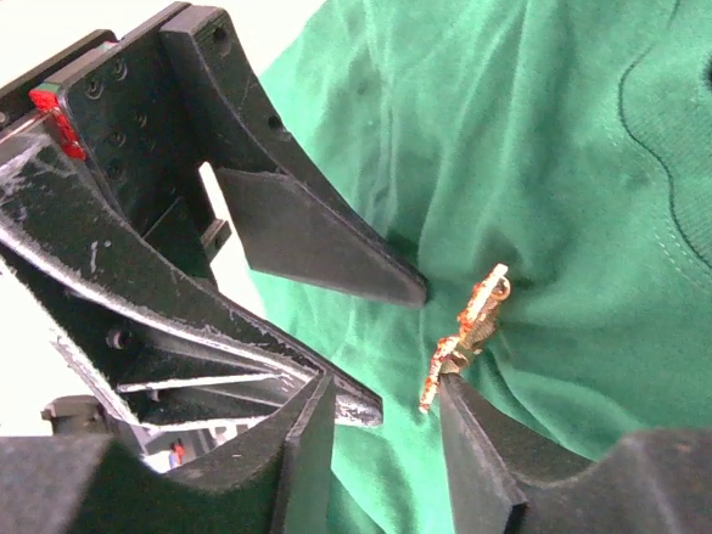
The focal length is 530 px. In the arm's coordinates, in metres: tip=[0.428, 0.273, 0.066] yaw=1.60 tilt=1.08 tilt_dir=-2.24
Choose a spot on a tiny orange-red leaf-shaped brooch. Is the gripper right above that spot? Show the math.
Tiny orange-red leaf-shaped brooch: at (459, 348)
Spot straight below the gripper: (489, 350)
Error right in the image ≈ -0.001 m
Error up in the image ≈ 0.003 m
Image right, in the arm's axes = (cos(yaw), sin(yaw)) = (cos(1.60), sin(1.60)) = (-0.029, 1.000)
Image up, in the arm's axes = (-sin(yaw), cos(yaw)) = (-1.000, -0.029)
Move = error right * image right + error up * image up = -0.001 * (-0.029, 1.000) + 0.003 * (-1.000, -0.029) = (-0.003, -0.001) m
Goal = tip + move = (0.428, 0.273) + (-0.003, -0.001) = (0.425, 0.272) m
Length of the move = sqrt((-0.003)^2 + (-0.001)^2) = 0.003 m
Lined up (within 0.02 m)? 0.003 < 0.02, so yes
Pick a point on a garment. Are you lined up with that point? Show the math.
Garment: at (599, 117)
Spot straight below the gripper: (489, 350)
Error right in the image ≈ 0.038 m
Error up in the image ≈ 0.070 m
Image right, in the arm's axes = (cos(yaw), sin(yaw)) = (cos(1.60), sin(1.60)) = (-0.029, 1.000)
Image up, in the arm's axes = (-sin(yaw), cos(yaw)) = (-1.000, -0.029)
Move = error right * image right + error up * image up = 0.038 * (-0.029, 1.000) + 0.070 * (-1.000, -0.029) = (-0.071, 0.036) m
Goal = tip + move = (0.428, 0.273) + (-0.071, 0.036) = (0.357, 0.309) m
Length of the move = sqrt((-0.071)^2 + 0.036^2) = 0.080 m
Lined up (within 0.02 m)? 0.080 >= 0.02, so no
